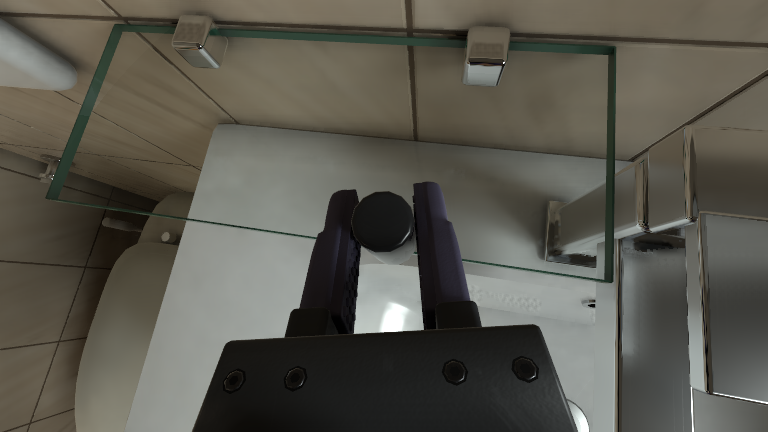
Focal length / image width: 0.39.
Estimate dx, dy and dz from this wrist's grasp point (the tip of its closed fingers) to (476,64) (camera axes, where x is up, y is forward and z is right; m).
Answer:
(0.079, 0.051, 0.051)

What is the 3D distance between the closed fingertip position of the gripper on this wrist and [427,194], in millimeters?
20

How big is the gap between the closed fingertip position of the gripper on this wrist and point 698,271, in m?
0.14

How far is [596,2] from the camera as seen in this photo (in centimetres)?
16.1

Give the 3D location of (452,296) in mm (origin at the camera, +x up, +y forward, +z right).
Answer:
(-21, 84, 18)

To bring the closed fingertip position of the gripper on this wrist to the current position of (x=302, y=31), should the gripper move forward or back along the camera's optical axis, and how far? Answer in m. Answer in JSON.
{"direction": "forward", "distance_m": 0.083}

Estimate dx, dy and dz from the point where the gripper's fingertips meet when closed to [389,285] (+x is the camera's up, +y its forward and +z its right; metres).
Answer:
(-0.085, 0.235, 0.005)

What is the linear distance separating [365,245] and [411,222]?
0.02 meters

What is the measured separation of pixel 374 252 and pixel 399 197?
20 mm

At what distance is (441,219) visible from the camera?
106 mm

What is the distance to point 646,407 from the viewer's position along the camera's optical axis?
0.18 m

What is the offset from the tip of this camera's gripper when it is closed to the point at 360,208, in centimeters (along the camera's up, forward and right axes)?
(-0.3, -2.5, -0.9)

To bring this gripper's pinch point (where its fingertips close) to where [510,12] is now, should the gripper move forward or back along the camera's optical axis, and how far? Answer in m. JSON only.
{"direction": "forward", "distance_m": 0.044}

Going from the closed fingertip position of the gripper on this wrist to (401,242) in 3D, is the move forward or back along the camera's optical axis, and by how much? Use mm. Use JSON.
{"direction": "back", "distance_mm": 29}

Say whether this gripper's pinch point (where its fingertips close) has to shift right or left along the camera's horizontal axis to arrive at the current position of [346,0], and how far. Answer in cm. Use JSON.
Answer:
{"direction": "left", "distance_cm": 2.3}

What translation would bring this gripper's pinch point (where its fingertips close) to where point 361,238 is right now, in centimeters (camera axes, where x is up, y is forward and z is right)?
(-1.3, -2.7, -0.8)

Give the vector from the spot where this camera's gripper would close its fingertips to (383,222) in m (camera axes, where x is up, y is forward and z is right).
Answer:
(-0.008, -0.027, -0.001)

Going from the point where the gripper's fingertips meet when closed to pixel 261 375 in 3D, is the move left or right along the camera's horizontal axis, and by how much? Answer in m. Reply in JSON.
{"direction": "left", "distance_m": 0.026}

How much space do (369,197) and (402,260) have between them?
1.64 inches

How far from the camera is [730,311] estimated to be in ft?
0.42
